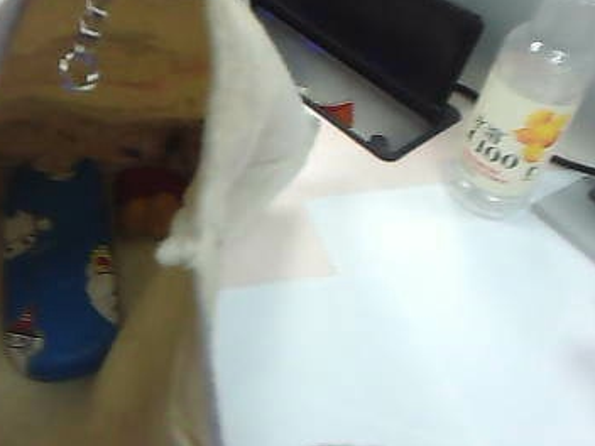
Prompt: Tell me the distance from the viewpoint to the surface at (232, 281).
[A] 49.5 centimeters [B] 24.7 centimeters
Response: [A]

Prompt: Let me know the depth of the surface at (354, 279).
[A] 6.8 centimeters [B] 13.5 centimeters [C] 52.1 centimeters [D] 26.5 centimeters
Response: [C]

Prompt: Determine whether the surface at (479, 440) is located at a distance greater than 18 centimeters from the camera.
[A] No [B] Yes
Response: [B]

Prompt: Tell me which of the surface at (580, 419) and the surface at (337, 117) sits nearer to the lens.
[A] the surface at (337, 117) [B] the surface at (580, 419)
Response: [B]

Prompt: Tell me whether the surface at (403, 141) is closer to the camera than the surface at (66, 431).
[A] No [B] Yes
Response: [A]

Prompt: Now find how far the surface at (580, 419) is from the surface at (479, 440).
[A] 7.2 centimeters [B] 3.8 centimeters
Response: [A]

